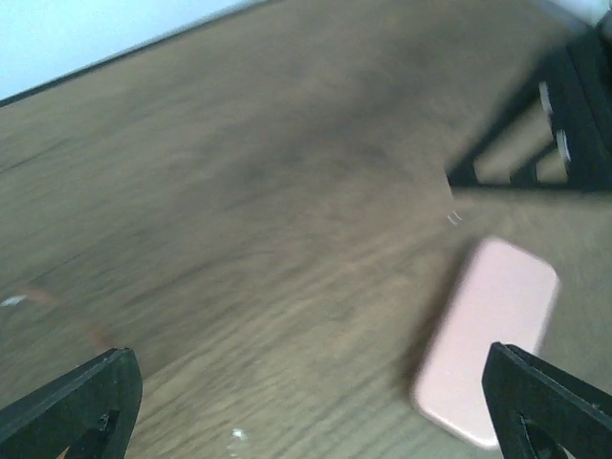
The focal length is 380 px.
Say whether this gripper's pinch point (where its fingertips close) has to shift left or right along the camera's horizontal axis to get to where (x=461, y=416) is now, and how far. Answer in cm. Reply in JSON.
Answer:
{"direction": "right", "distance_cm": 10.9}

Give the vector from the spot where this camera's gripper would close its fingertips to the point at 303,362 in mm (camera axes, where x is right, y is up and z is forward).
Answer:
(-6, -74, 218)

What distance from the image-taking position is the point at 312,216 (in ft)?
1.23

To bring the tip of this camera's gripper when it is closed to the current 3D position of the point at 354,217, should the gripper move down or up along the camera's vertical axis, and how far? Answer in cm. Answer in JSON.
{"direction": "up", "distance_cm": 5.0}

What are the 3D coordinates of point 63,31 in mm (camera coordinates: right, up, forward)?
(-279, 229, 420)

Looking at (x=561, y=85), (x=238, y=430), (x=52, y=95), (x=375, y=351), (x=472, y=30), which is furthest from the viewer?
(x=472, y=30)

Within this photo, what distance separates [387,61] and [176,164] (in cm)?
29.2

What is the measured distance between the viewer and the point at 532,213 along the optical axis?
383 millimetres

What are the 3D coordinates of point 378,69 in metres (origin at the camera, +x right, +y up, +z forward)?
(0.086, 0.205, 0.468)

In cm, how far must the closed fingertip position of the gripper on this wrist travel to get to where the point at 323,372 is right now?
23.1

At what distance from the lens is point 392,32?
50.0cm

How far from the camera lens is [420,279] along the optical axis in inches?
13.72

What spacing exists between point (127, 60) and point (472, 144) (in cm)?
45.2

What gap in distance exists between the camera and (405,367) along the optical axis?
0.31 m

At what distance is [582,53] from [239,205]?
0.29 metres

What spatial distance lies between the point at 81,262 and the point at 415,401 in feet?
1.03

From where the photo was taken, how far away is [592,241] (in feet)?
1.22

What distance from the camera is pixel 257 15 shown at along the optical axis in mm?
508

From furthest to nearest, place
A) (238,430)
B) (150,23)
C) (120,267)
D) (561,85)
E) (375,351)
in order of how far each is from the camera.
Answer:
(150,23) → (120,267) → (375,351) → (238,430) → (561,85)

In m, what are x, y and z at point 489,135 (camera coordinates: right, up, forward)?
(0.084, 0.046, 0.175)

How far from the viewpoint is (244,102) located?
1.437ft

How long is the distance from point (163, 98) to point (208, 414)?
34.7 centimetres

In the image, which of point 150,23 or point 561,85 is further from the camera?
point 150,23

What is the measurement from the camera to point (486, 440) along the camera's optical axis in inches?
10.37

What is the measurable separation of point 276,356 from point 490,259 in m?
0.20

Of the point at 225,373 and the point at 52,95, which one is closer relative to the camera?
the point at 225,373

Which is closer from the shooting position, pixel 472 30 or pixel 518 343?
pixel 518 343
